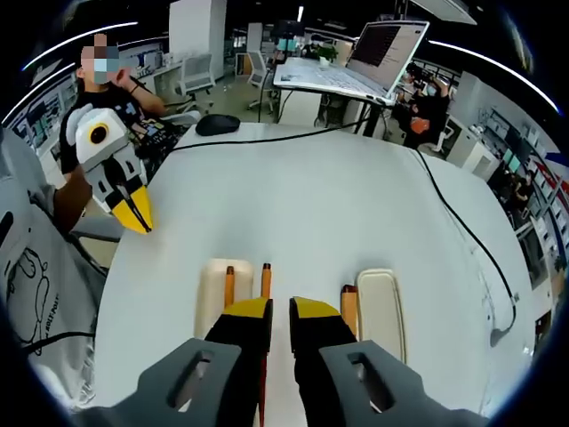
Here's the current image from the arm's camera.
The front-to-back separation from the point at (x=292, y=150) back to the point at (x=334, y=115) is 1.79 m.
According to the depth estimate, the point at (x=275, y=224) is 0.22 m from the camera.
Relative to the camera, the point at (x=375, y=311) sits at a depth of 0.16 m.
